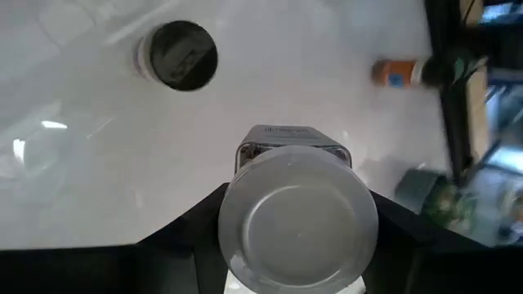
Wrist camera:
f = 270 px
Give the distance from the end effector fingertips to the white-lidded jar seen at <298, 216>. Answer in cm. ~4 cm.
